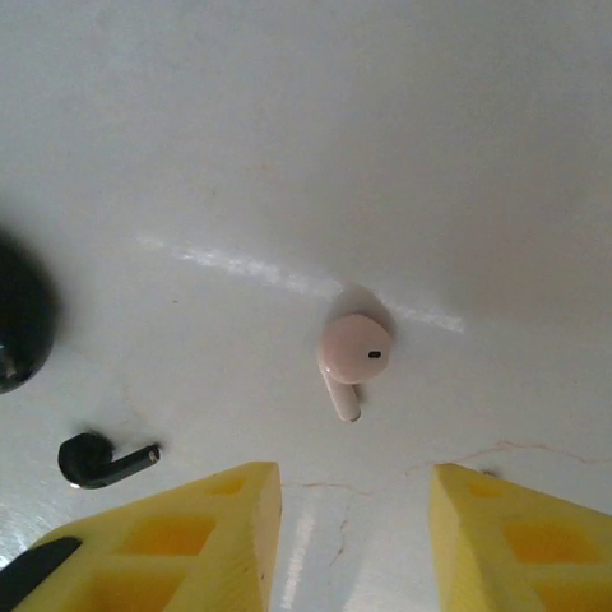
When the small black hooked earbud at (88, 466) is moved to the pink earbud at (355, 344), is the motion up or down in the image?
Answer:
up
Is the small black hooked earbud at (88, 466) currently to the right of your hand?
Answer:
no
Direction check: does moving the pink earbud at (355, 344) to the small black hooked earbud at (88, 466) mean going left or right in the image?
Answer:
left
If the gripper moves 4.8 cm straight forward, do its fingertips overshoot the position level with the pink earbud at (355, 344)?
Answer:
yes
